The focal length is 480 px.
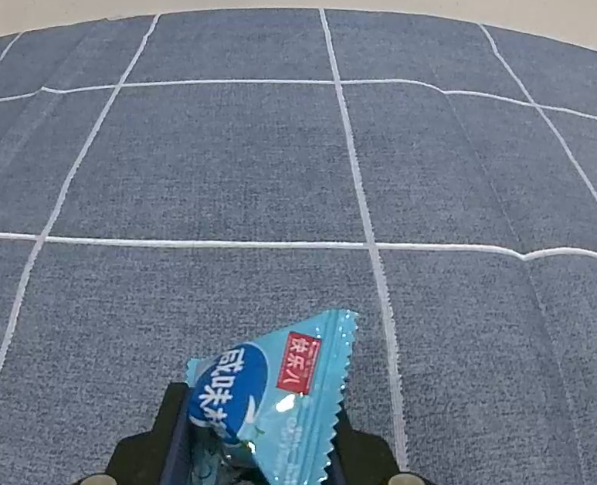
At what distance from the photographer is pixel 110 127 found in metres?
0.22

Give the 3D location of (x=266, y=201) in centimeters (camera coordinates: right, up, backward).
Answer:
(-1.3, 1.6, -18.5)

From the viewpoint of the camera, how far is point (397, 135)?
0.22 m

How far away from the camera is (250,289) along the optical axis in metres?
0.16

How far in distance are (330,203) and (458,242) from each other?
5.2 cm

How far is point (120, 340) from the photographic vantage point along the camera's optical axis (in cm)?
13.9

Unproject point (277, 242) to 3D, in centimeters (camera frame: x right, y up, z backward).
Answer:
(-0.7, 0.0, -17.0)

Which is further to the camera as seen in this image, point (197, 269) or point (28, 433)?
point (197, 269)

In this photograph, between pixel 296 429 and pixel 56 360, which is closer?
pixel 296 429

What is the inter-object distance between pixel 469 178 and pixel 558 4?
254mm

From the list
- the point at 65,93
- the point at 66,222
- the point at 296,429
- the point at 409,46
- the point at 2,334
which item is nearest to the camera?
the point at 296,429

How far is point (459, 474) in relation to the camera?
0.11 meters

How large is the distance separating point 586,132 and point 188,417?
267 millimetres

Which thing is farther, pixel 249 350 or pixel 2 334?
pixel 2 334

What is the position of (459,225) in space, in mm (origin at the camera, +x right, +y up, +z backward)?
(64, 7, -180)

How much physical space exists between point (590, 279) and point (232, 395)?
0.489 feet

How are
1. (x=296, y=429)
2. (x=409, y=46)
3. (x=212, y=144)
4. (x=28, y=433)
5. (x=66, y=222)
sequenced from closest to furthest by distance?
(x=296, y=429) < (x=28, y=433) < (x=66, y=222) < (x=212, y=144) < (x=409, y=46)

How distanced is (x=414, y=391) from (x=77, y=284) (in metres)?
0.12

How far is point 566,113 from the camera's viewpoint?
0.836 feet

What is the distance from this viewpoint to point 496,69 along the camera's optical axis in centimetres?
28.5

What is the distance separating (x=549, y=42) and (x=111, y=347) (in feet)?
1.28

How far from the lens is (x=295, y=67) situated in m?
0.27

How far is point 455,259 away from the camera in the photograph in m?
0.17
